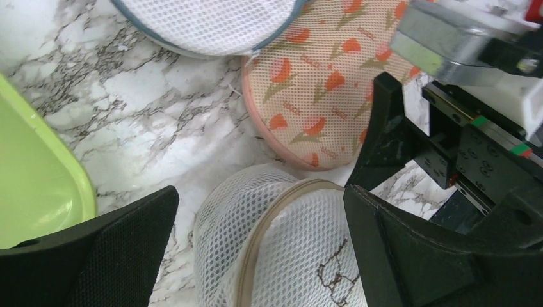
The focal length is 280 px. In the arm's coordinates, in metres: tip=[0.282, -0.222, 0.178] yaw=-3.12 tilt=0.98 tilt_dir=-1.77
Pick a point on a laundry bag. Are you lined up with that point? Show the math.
Laundry bag: pixel (276, 260)
Spot straight below the gripper: (219, 184)
Offset right in the picture ≈ 0.018 m
Offset up in the picture ≈ -0.045 m
Picture right, in the arm's axes = (cos(yaw), sin(yaw)) = (cos(-3.12), sin(-3.12)) = (-1.000, -0.022)
Picture up, in the arm's axes = (-sin(yaw), cos(yaw)) = (0.022, -1.000)
Move = offset right * picture right + offset up * picture up = 0.018 * (-1.000, -0.022) + (-0.045) * (0.022, -1.000) = (-0.019, 0.045) m
Target = tip + move = (0.282, -0.222) + (-0.019, 0.045) = (0.263, -0.177) m
Length of the move = sqrt((-0.019)^2 + 0.045^2) = 0.049 m
Lined up (within 0.02 m)? 0.049 >= 0.02, so no
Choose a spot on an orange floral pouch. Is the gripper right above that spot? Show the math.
Orange floral pouch: pixel (308, 78)
Spot straight below the gripper: (219, 184)
Offset right in the picture ≈ 0.084 m
Offset up in the picture ≈ 0.112 m
Picture right, in the arm's axes = (cos(yaw), sin(yaw)) = (cos(-3.12), sin(-3.12)) = (-1.000, -0.022)
Picture up, in the arm's axes = (-sin(yaw), cos(yaw)) = (0.022, -1.000)
Move = offset right * picture right + offset up * picture up = 0.084 * (-1.000, -0.022) + 0.112 * (0.022, -1.000) = (-0.082, -0.114) m
Target = tip + move = (0.282, -0.222) + (-0.082, -0.114) = (0.200, -0.336) m
Length of the move = sqrt((-0.082)^2 + (-0.114)^2) = 0.140 m
Lined up (within 0.02 m)? 0.140 >= 0.02, so no
